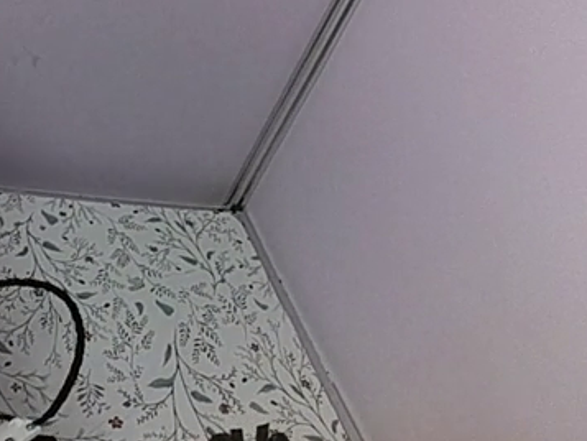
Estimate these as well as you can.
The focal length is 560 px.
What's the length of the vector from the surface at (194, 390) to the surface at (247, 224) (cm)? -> Somewhere around 39.7 centimeters.
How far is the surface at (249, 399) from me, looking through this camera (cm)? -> It's roughly 73.6 centimeters from the lens.
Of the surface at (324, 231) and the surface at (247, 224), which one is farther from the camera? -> I think the surface at (247, 224).
